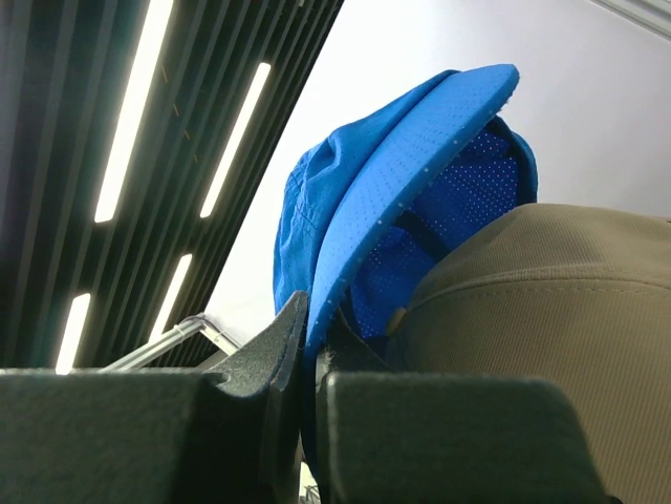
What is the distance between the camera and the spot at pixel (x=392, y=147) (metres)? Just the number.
0.14
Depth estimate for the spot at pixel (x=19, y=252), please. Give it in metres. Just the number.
1.89
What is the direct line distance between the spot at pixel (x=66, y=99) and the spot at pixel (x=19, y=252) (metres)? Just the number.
0.75
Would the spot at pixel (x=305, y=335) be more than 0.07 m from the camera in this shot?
yes
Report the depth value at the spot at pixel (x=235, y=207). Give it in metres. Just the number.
3.48
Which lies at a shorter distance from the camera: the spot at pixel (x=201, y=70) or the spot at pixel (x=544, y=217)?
spot at pixel (x=544, y=217)
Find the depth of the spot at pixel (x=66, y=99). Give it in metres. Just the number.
1.74
